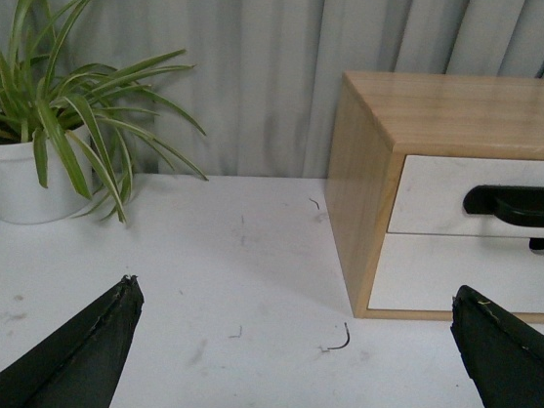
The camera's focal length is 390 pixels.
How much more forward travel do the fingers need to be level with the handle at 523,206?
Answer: 8.1 inches
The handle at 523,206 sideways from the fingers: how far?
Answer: 8.7 inches to the right
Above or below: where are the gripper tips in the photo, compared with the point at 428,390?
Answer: above
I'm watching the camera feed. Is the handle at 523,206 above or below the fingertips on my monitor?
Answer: above
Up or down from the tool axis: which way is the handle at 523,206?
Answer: down
